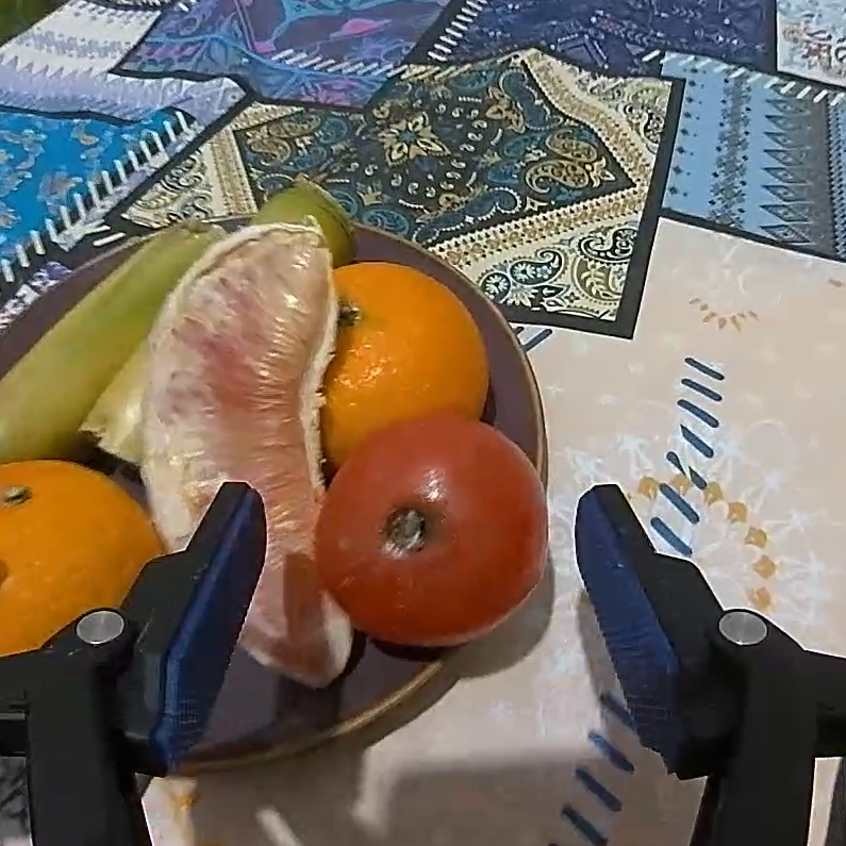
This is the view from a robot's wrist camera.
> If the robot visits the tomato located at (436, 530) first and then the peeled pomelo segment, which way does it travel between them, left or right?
Left.
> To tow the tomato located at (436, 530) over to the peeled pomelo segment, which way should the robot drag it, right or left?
Left.
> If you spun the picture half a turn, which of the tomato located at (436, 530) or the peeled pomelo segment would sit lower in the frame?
The peeled pomelo segment.
